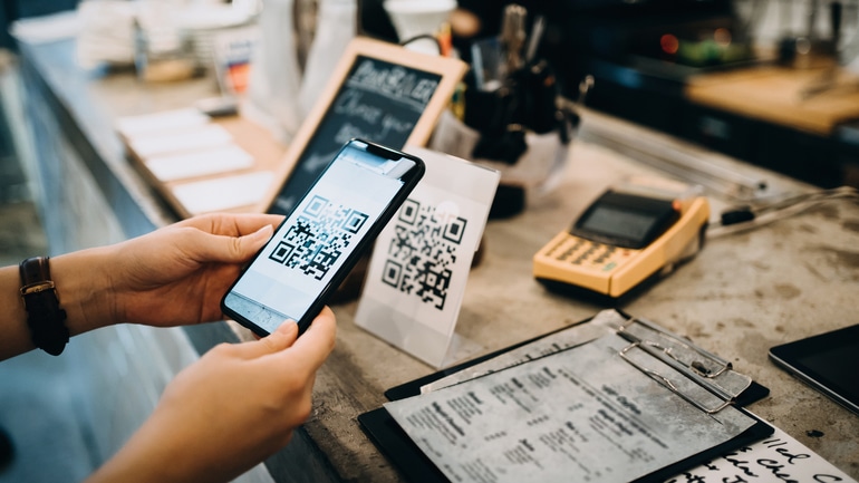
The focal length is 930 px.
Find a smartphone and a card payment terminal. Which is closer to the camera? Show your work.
Smartphone: pixel (321, 237), depth ≈ 62.6 cm
Card payment terminal: pixel (625, 241), depth ≈ 73.0 cm
Comparison: 62.6 < 73.0
Answer: smartphone
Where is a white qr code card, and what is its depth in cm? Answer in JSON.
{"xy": [428, 258], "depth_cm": 67.0}
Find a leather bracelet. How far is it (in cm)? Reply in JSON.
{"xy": [42, 306], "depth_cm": 66.7}
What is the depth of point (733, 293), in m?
0.725
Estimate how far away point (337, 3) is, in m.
0.893
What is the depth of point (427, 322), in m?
0.660
